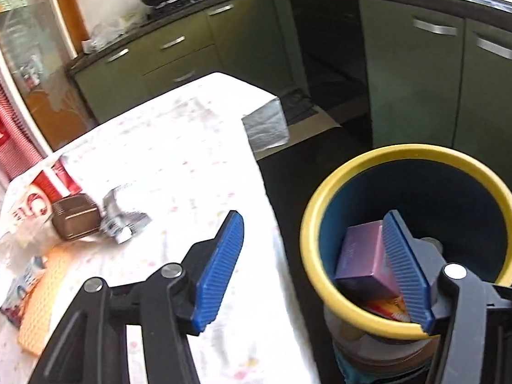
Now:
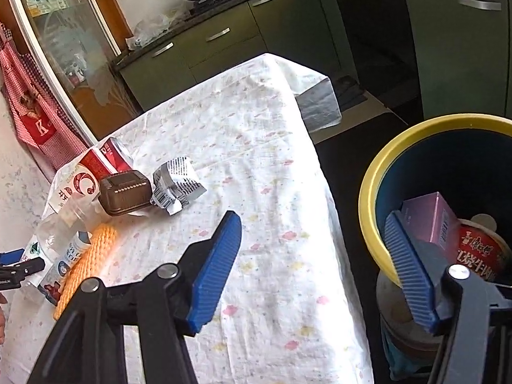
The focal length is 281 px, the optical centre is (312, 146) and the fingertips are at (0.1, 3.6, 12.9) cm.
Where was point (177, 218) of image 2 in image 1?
[126, 246]
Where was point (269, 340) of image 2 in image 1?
[219, 371]
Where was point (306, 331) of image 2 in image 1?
[253, 363]
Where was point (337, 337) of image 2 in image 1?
[283, 366]
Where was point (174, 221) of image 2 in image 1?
[123, 249]
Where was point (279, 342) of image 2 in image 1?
[228, 372]
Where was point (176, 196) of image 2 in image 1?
[125, 224]
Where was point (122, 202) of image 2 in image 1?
[73, 227]
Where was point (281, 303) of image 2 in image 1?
[229, 336]
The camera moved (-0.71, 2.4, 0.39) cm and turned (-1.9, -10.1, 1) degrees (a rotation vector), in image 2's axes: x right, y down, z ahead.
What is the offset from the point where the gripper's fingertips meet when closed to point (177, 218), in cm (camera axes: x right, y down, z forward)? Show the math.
Same point in image 1: (126, 246)
Lens distortion: too large to triangulate
Depth by eye ≈ 26.4 cm
Right of the camera ≈ -14.1 cm
Down from the camera ≈ 7.6 cm
From the fingertips = (right, down, depth) - fingertips = (-14.1, 7.6, 26.4) - (0.1, 3.6, 12.9) = (-14.2, 4.0, 13.5) cm
Would the fingertips close on that exact spot? no
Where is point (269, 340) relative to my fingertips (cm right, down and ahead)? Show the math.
Same point in image 1: (219, 371)
Lens distortion: too large to triangulate
Depth by eye ≈ 14.8 cm
Right of the camera ≈ -2.7 cm
Down from the camera ≈ 12.5 cm
From the fingertips = (right, down, depth) - fingertips = (-2.7, 12.5, 14.8) - (0.1, 3.6, 12.9) = (-2.8, 8.9, 1.9) cm
Would the fingertips close on that exact spot? no
